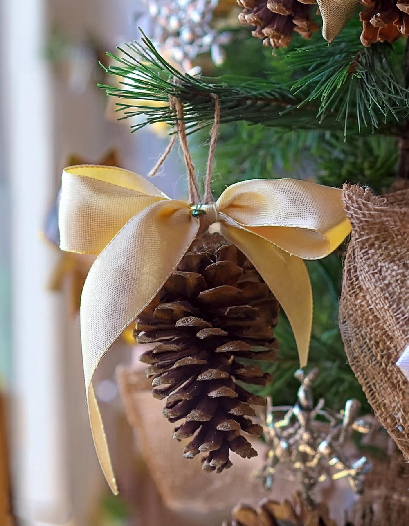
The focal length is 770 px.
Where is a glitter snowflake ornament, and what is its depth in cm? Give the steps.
Position in the image: (313, 441)
Endpoints: (286, 405), (355, 492)
Size in the image = √((355 - 286)² + (492 - 405)²) = 111 px
Actual size ≈ 5.3 cm
Depth = focal length · actual size / size in the image = 770 · 5.3 / 111 = 36.8 cm
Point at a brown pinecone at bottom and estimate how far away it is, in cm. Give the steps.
Position in the image: (211, 349)
Endpoints: (208, 471), (211, 235)
Size in the image = √((211 - 208)² + (471 - 235)²) = 236 px
Actual size ≈ 9.2 cm
Depth = focal length · actual size / size in the image = 770 · 9.2 / 236 = 30.0 cm
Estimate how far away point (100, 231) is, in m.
0.317
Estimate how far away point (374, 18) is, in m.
0.291
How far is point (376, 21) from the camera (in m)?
0.291
